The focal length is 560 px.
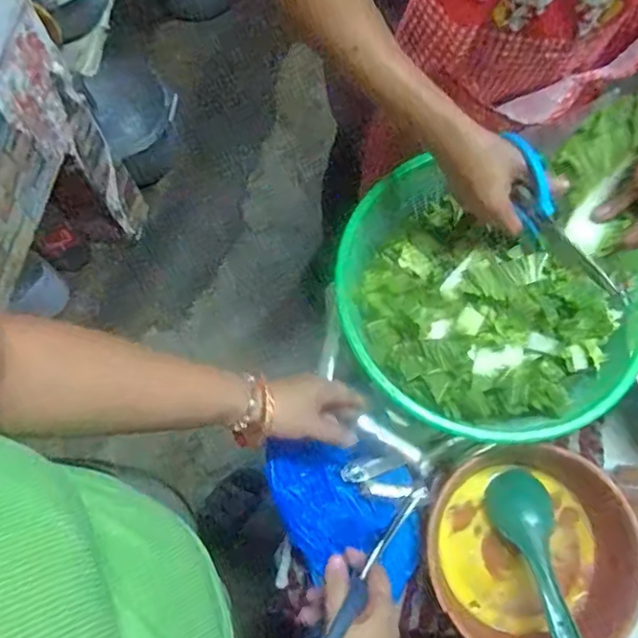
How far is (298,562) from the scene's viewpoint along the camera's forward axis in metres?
0.617

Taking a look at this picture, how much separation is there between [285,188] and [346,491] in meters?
1.144

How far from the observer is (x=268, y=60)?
1477mm

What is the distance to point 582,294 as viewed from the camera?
23.23 inches

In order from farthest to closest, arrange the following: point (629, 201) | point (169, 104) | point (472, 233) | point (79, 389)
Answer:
1. point (169, 104)
2. point (472, 233)
3. point (629, 201)
4. point (79, 389)

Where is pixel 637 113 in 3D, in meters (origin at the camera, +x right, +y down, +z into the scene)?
(0.336, -0.217, 0.574)

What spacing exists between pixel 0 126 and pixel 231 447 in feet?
2.705

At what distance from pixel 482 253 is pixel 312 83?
1094mm

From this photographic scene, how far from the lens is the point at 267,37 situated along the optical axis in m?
1.454

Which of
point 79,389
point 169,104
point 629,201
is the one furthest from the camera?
point 169,104

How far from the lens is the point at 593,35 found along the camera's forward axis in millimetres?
546

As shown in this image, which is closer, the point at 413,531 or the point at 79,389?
the point at 79,389

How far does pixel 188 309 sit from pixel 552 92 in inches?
43.72

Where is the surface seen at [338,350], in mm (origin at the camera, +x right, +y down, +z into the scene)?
(25, 41, 715)

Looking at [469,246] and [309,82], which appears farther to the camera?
[309,82]

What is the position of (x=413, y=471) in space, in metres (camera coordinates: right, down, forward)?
(0.107, 0.174, 0.629)

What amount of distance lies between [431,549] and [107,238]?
120.9cm

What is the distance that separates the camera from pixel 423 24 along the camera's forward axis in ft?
1.701

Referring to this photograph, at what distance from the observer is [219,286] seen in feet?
5.004

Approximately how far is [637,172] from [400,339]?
0.289m

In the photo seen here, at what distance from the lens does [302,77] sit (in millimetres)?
1489

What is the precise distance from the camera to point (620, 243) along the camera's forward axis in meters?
0.536

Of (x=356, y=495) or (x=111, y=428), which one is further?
(x=356, y=495)
